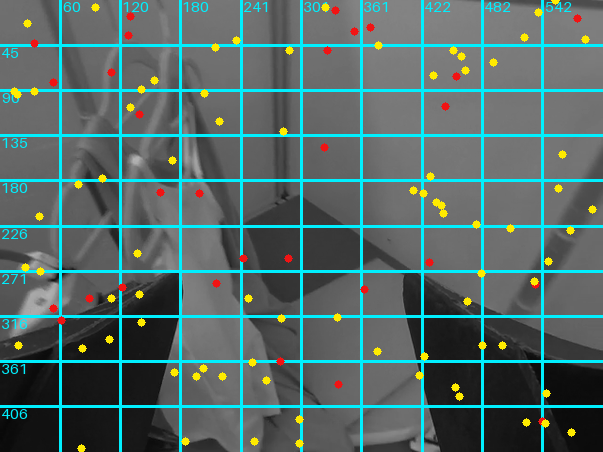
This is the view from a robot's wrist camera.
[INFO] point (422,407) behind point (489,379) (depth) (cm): 48.0
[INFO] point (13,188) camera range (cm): 59.0
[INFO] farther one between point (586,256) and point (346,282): point (346,282)
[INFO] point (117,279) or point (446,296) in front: point (446,296)
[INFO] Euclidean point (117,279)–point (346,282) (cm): 49.9
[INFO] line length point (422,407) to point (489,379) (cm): 55.5
